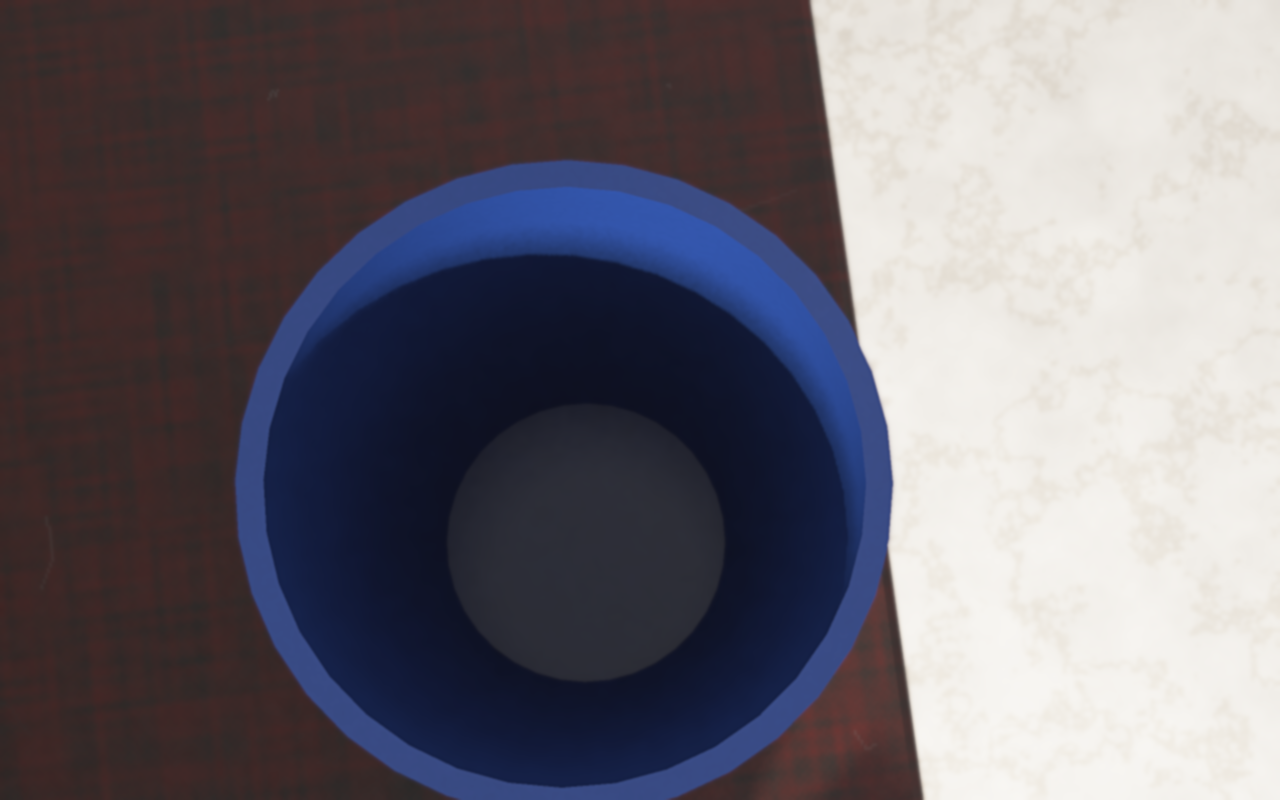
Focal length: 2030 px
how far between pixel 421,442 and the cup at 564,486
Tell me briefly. The straight-line distance between pixel 421,442 and the cup at 564,486 is 4.0 centimetres.
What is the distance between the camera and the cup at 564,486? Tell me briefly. The cup at 564,486 sits 32.2 centimetres from the camera.
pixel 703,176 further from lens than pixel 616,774 yes
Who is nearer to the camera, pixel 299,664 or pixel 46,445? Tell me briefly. Comparing how far pixel 299,664 and pixel 46,445 are from the camera, the nearer is pixel 299,664.
